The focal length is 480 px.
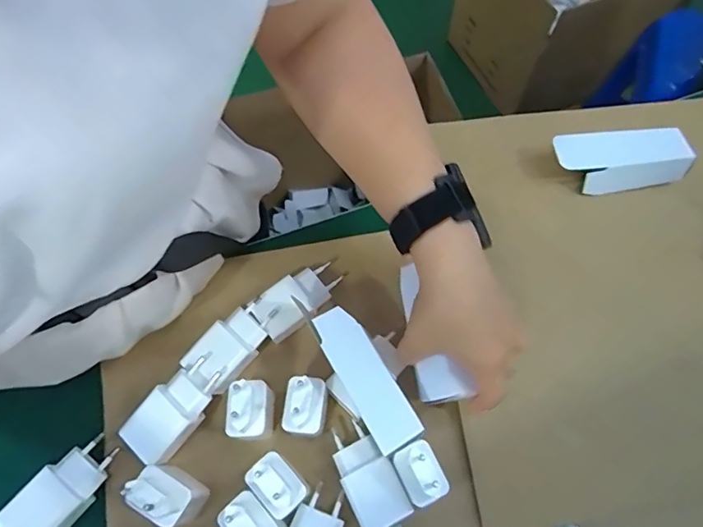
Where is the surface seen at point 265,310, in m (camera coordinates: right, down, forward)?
(-0.070, 0.039, 0.407)

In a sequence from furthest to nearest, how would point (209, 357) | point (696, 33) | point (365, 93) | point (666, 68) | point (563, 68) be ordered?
point (563, 68), point (666, 68), point (696, 33), point (209, 357), point (365, 93)

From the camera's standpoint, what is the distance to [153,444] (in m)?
0.360

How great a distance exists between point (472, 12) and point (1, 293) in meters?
1.435

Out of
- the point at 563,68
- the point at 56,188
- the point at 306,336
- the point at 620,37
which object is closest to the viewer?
the point at 56,188

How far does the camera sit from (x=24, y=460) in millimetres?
402

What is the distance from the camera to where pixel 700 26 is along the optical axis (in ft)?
2.800

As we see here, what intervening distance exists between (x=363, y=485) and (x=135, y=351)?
21.9 centimetres

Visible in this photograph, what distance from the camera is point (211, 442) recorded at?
1.272 ft

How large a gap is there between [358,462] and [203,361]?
0.468 ft

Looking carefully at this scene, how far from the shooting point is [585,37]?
1.155m

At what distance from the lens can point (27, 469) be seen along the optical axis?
0.400m

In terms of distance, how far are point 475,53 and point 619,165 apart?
43.43 inches

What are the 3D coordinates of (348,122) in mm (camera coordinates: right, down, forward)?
(-1, -90, 310)

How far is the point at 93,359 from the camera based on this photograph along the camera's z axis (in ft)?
1.162

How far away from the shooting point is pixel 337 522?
34.8cm

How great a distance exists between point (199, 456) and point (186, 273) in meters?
0.145

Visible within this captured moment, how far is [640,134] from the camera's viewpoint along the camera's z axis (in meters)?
0.447

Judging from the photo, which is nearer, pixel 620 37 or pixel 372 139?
pixel 372 139

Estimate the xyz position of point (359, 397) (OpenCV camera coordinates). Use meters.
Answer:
(0.006, 0.093, 0.334)

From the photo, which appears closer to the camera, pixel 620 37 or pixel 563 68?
pixel 620 37

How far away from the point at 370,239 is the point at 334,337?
13.4 cm

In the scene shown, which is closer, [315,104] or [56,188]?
[56,188]
